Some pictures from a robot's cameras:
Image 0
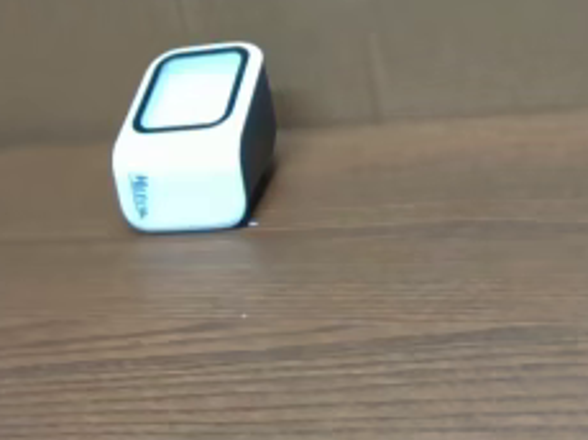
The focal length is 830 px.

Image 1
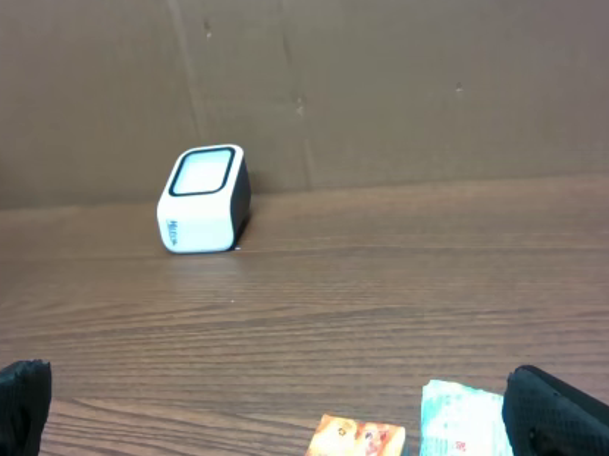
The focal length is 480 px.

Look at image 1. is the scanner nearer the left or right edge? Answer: left
